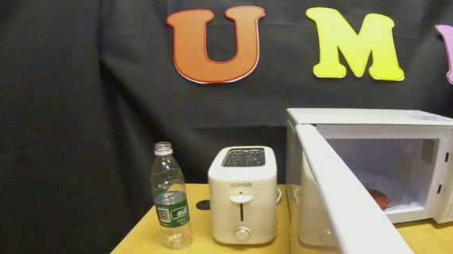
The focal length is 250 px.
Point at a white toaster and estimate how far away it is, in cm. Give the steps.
Position in the image: (245, 166)
Endpoints: (210, 197), (277, 193)
Size in pixels = sqrt((277 - 210)^2 + (197 - 193)^2) = 67 px
Physical size ≈ 11.3 cm
Depth = focal length * physical size / size in pixels = 250 * 11.3 / 67 = 42.2 cm
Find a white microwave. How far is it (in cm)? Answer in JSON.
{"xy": [398, 157], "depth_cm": 52.0}
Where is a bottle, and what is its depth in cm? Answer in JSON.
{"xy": [167, 177], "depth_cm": 40.0}
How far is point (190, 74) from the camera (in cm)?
72.3
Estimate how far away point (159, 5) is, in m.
0.666
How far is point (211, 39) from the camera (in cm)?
70.0
